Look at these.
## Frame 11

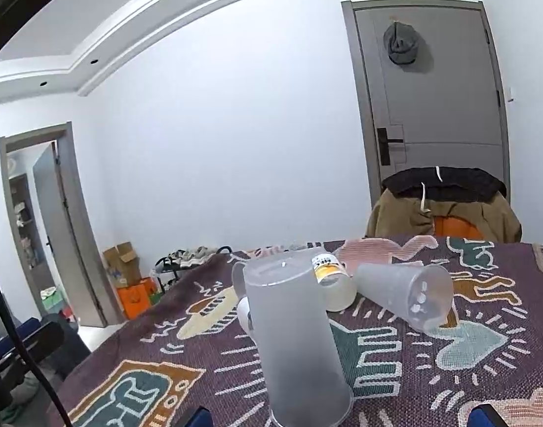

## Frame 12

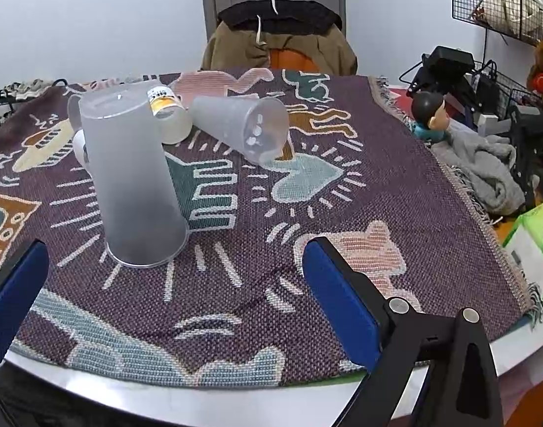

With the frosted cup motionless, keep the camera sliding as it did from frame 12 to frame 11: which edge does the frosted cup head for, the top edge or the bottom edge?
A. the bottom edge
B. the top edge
A.
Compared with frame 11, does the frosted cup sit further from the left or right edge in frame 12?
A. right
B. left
A.
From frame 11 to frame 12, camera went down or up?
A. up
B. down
B.
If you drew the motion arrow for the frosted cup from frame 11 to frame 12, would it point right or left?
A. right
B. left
B.
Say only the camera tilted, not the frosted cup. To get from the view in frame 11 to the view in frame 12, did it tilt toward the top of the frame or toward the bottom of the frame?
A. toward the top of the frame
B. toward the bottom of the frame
B.
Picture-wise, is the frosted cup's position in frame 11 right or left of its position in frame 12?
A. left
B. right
B.
